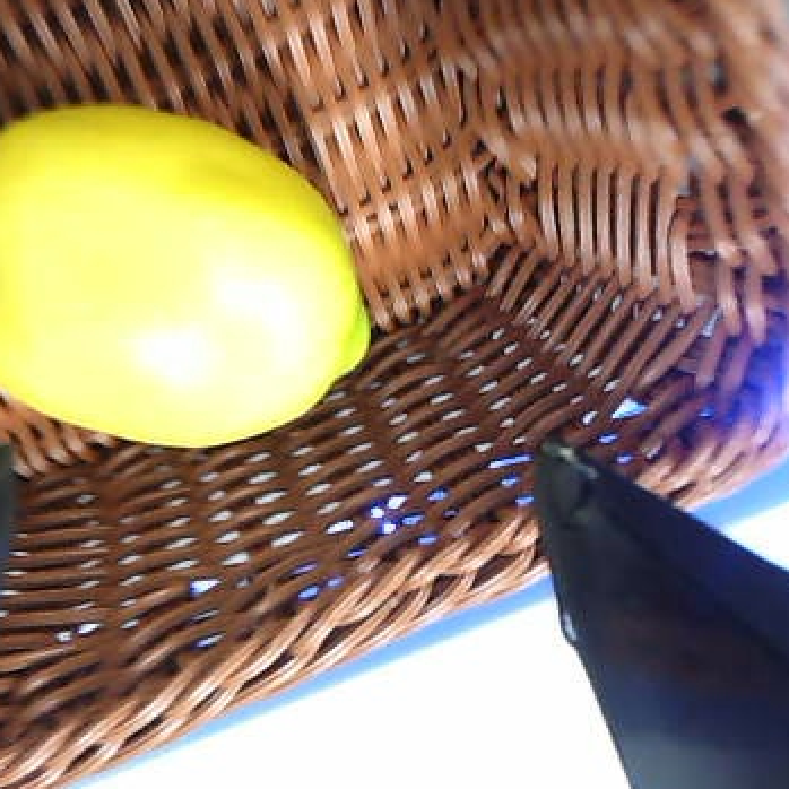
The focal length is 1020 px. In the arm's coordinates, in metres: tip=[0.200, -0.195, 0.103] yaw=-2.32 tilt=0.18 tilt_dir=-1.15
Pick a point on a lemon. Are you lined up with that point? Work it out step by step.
Lemon: pixel (139, 274)
Spot straight below the gripper: (262, 384)
Offset right in the image: about -0.020 m
Offset up in the image: about 0.018 m
Image right, in the arm's axes = (cos(yaw), sin(yaw)) = (cos(-2.32), sin(-2.32)) = (-0.681, -0.732)
Image up, in the arm's axes = (-sin(yaw), cos(yaw)) = (0.732, -0.681)
Move = offset right * image right + offset up * image up = -0.020 * (-0.681, -0.732) + 0.018 * (0.732, -0.681) = (0.027, 0.002) m
New position = tip + move = (0.200, -0.195) + (0.027, 0.002) = (0.227, -0.193) m
Length of the move = sqrt(0.027^2 + 0.002^2) = 0.027 m
Lined up (within 0.02 m)? 0.027 >= 0.02, so no
